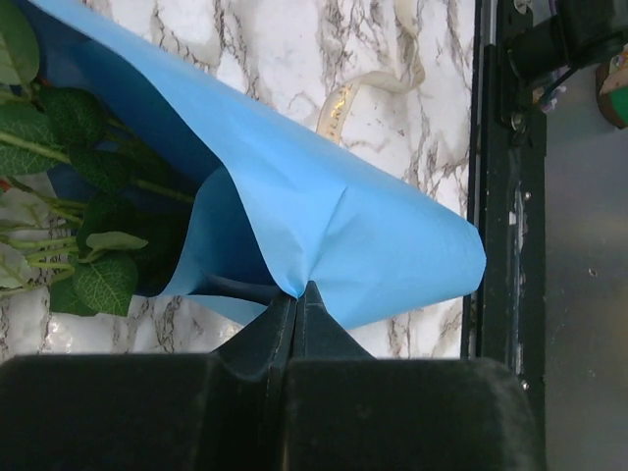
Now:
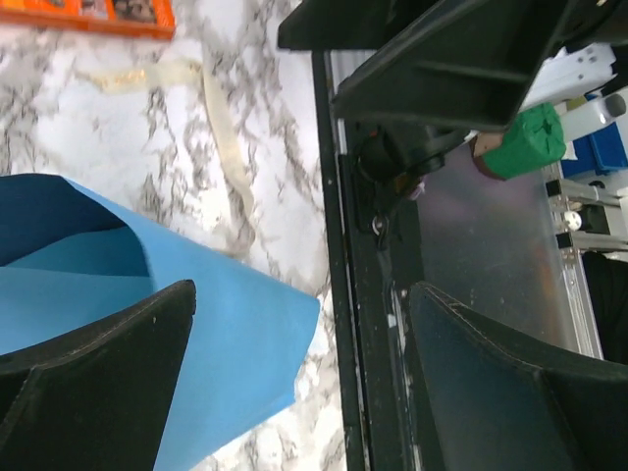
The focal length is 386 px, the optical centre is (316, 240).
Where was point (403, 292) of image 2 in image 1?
[527, 195]
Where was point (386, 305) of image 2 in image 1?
[509, 202]
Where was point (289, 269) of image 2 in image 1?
[437, 132]
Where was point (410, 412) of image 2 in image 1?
[518, 310]
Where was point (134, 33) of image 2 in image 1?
out of view
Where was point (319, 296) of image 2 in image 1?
[458, 167]
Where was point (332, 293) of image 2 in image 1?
[468, 170]
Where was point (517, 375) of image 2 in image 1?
on the gripper
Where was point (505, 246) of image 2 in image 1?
[612, 193]
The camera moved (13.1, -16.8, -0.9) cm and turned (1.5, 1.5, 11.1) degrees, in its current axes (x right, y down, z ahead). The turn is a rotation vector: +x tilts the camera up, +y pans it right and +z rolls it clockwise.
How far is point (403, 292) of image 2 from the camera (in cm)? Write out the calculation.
Same point in image 1: (527, 195)
Lens distortion: small
Corrected for the turn = (527, 195) rotated by (-1.5, -1.5, -11.1) degrees = (502, 168)
Parallax in y = 168 - 292 = -124 px
Pixels from centre = 168 - 240 = -72 px
Depth = (focal length * move down - pixels from centre * move ahead) / parallax = (386 * (-16.8) - (-72) * (-0.9)) / (-124) = (-6484.8 - 64.8) / (-124) = -6549.6 / (-124) = 52.8 cm
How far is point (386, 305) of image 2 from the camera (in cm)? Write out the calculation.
Same point in image 1: (509, 202)
Lens distortion: small
Corrected for the turn = (509, 202) rotated by (-1.5, -1.5, -11.1) degrees = (486, 178)
Parallax in y = 178 - 305 = -127 px
Pixels from centre = 178 - 240 = -62 px
Depth = (focal length * move down - pixels from centre * move ahead) / parallax = (386 * (-16.8) - (-62) * (-0.9)) / (-127) = (-6484.8 - 55.8) / (-127) = -6540.6 / (-127) = 51.5 cm
